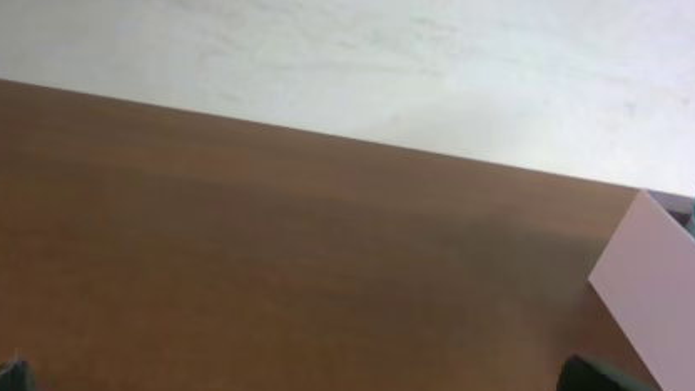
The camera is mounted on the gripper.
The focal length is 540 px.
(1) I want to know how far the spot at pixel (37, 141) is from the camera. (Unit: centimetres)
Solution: Looks like 47 centimeters.
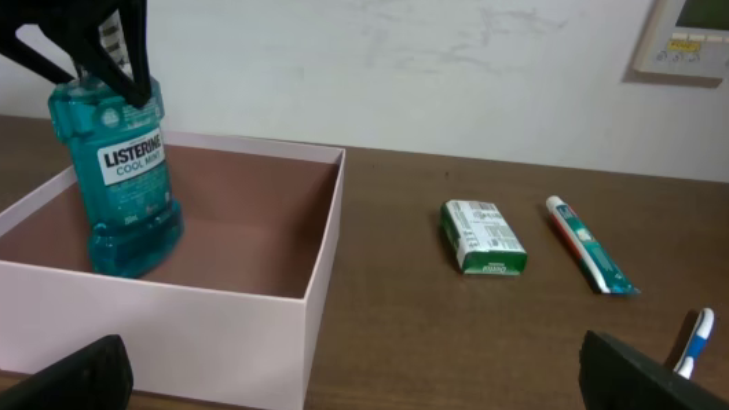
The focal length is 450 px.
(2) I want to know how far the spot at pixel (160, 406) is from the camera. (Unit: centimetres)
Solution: Looks like 26 centimeters.
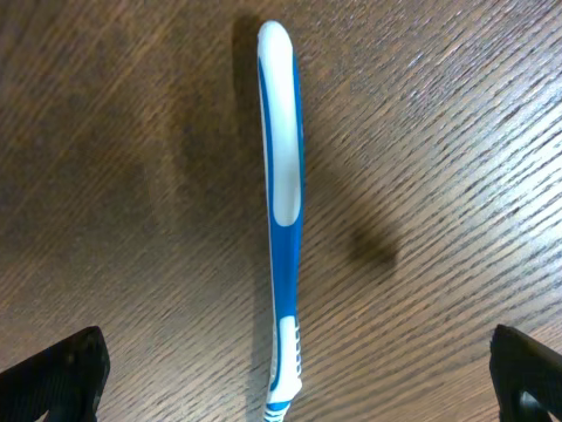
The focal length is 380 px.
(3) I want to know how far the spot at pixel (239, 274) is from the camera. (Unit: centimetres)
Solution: Looks like 12 centimeters.
